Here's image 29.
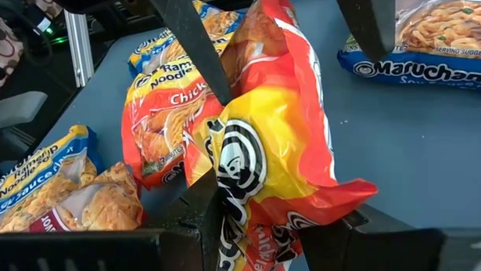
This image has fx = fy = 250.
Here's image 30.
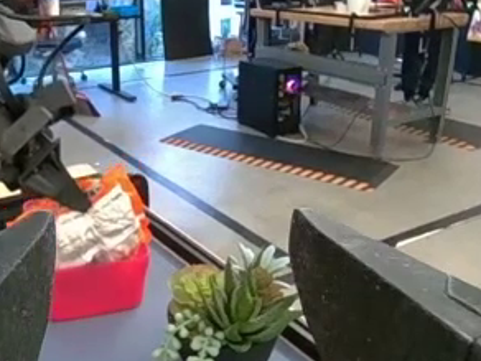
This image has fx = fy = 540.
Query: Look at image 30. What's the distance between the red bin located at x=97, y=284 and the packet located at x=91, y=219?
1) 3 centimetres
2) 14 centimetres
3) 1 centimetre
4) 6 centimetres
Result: 4
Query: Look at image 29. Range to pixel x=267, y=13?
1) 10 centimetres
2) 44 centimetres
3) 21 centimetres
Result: 1
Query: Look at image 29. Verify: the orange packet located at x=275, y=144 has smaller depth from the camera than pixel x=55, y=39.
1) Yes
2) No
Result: 1
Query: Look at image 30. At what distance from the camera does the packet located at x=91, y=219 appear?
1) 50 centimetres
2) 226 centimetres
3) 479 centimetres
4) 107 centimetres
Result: 1
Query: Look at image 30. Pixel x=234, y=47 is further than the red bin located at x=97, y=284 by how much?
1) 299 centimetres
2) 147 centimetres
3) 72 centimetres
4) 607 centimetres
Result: 1
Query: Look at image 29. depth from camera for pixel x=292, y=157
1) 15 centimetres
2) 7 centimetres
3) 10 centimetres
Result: 2
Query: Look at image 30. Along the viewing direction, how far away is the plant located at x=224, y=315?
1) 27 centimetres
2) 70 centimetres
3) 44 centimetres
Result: 3
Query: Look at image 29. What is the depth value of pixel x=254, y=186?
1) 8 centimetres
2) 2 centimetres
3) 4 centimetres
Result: 1
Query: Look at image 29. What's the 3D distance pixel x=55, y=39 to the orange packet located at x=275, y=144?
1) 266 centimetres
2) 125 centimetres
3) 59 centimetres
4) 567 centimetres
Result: 3
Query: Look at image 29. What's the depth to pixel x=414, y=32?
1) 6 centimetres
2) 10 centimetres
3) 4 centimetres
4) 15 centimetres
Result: 4
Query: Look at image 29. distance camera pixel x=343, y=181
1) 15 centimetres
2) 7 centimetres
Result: 1
